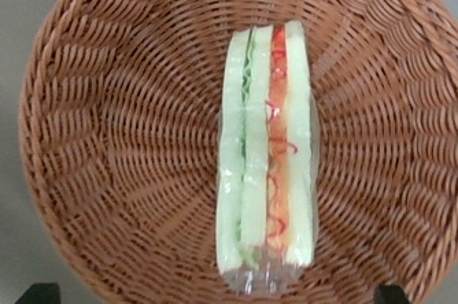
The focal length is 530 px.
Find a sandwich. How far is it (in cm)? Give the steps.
Pixel: (266, 158)
Endpoints: (265, 296), (270, 26)
Size in pixels = sqrt((270 - 265)^2 + (296 - 26)^2) = 270 px
True size ≈ 15.7 cm
Depth = focal length * true size / size in pixels = 530 * 15.7 / 270 = 30.8 cm
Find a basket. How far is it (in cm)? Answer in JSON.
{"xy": [93, 129], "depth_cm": 37.9}
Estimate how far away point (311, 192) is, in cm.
27.7
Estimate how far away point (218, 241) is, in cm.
26.8
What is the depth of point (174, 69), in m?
0.36
